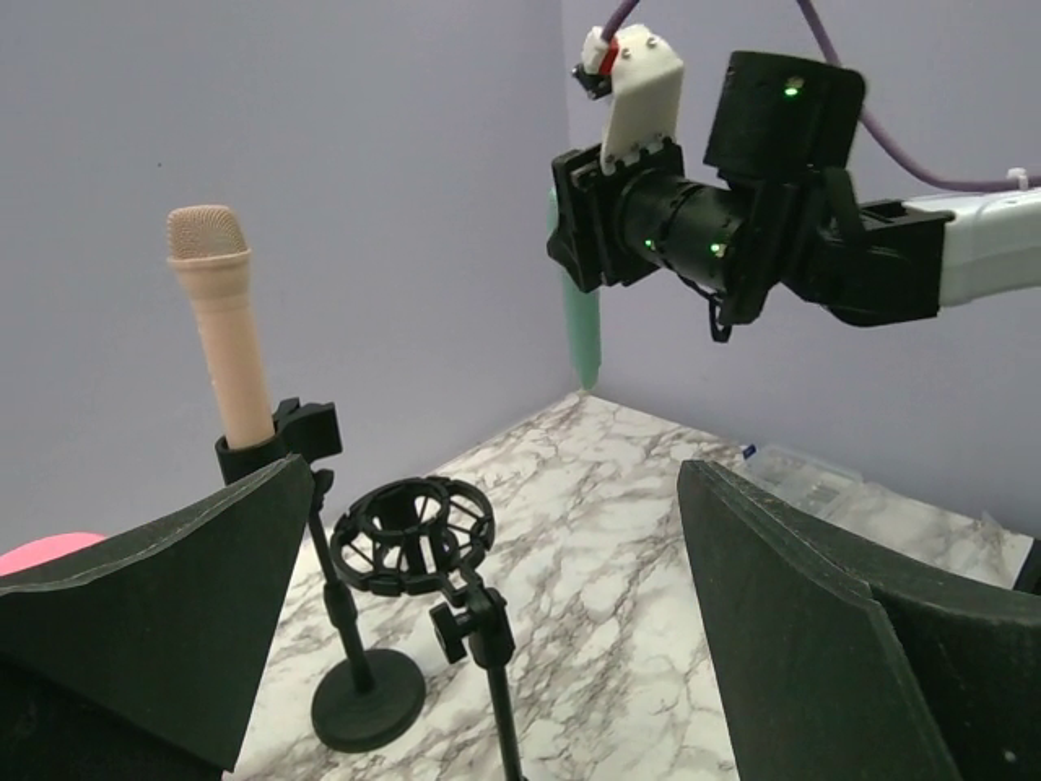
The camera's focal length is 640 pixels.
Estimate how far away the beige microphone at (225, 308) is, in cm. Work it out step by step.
Actual span: about 16.1 cm
Opposite edges: (193, 207), (267, 438)
Span in pixels = sqrt((267 - 193)^2 + (438 - 207)^2) = 243 px
Distance = focal length * actual span / span in pixels = 640 * 16.1 / 243 = 42.4 cm
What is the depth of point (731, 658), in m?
0.117
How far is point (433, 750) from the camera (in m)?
0.567
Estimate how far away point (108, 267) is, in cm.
63.5
